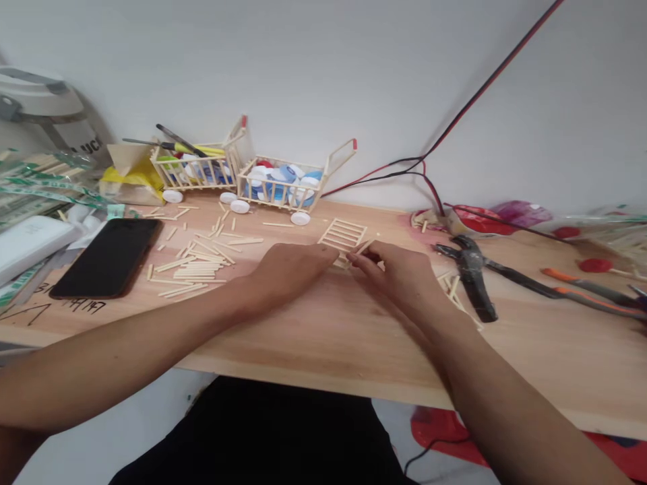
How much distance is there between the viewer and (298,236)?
0.353m

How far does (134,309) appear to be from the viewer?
204 mm

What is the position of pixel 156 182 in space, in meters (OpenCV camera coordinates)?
(-0.288, -0.139, 0.321)

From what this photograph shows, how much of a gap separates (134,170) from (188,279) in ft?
0.812

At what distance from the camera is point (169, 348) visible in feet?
0.511

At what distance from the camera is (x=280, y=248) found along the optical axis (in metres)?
0.248

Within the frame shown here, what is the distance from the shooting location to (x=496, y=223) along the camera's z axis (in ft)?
1.551

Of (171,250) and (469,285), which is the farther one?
(469,285)

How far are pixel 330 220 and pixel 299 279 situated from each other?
8.13 inches

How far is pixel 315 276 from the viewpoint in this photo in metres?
0.246

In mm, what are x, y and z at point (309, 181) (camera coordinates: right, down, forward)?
(-24, -128, 340)

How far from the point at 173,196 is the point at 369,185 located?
35.7 cm

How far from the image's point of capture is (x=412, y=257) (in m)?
0.258

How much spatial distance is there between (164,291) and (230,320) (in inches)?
4.40

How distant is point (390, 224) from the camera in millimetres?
443

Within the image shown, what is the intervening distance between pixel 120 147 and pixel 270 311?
1.216ft

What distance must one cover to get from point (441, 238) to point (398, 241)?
9.2 cm

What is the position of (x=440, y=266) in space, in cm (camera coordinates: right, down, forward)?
(18.3, 5.2, 39.2)

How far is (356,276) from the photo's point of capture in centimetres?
32.7
